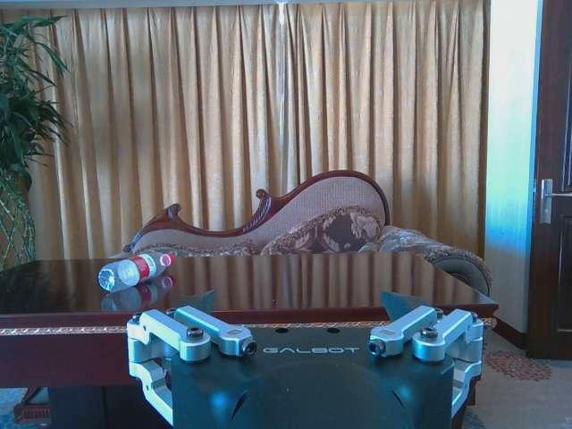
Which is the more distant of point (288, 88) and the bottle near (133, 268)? Point (288, 88)
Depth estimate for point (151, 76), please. ~2.68 m
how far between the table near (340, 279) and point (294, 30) ~2.44 m
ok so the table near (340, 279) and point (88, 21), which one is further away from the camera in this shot Point (88, 21)
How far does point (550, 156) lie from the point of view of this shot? ~1.84 m
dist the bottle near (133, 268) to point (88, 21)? ~2.70 m
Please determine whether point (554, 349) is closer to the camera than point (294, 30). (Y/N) Y
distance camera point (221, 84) ~2.69 m
